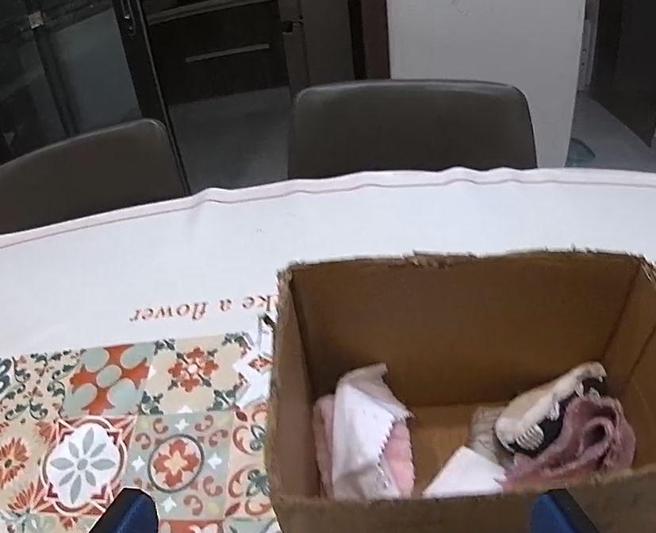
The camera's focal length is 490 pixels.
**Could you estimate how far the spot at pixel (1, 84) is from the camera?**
Its depth is about 143.9 cm.

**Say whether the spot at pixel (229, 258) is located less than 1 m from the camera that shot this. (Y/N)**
Y.

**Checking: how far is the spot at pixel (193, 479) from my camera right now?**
Roughly 34.7 cm from the viewpoint.

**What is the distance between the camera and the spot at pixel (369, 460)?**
Roughly 25.6 cm.

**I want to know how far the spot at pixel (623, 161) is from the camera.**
235.4 cm, roughly.

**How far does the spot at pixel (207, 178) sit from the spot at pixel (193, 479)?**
Approximately 218.6 cm.

